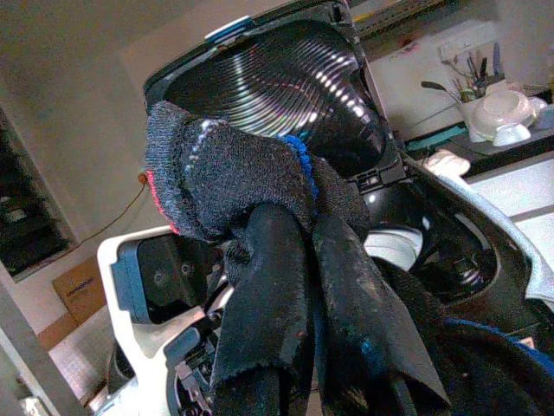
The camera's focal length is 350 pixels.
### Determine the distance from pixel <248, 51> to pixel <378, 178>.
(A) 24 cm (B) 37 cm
(B) 37 cm

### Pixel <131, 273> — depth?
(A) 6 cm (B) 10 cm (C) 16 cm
(C) 16 cm

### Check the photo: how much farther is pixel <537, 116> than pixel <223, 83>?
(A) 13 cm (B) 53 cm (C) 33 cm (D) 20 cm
(A) 13 cm

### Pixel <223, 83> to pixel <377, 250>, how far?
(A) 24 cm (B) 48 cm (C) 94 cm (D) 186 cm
(B) 48 cm

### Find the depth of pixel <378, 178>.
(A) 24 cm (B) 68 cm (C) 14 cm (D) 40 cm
(B) 68 cm

